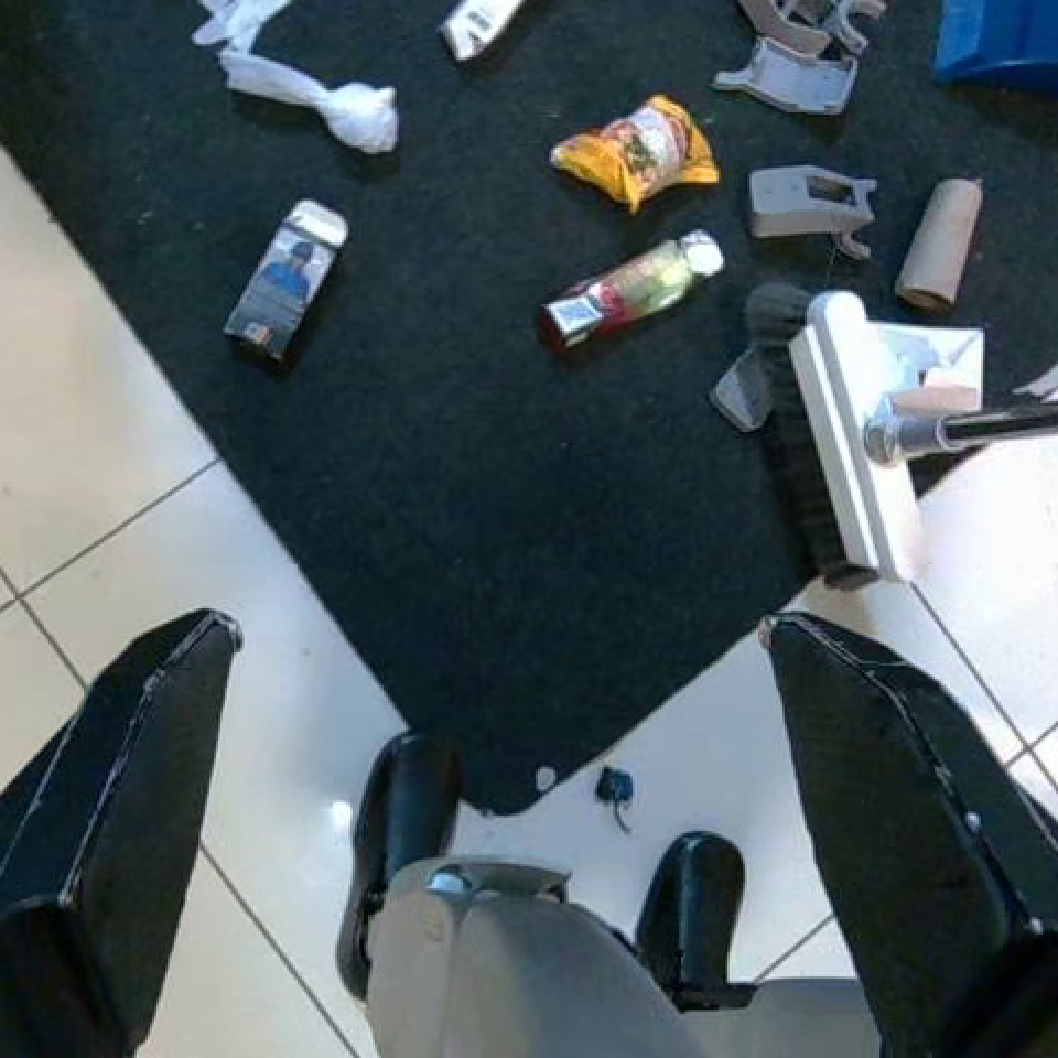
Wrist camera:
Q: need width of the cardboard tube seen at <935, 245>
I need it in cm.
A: 5 centimetres
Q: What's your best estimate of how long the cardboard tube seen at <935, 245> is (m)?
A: 0.11 metres
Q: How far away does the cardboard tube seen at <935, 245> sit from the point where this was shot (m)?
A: 0.73 metres
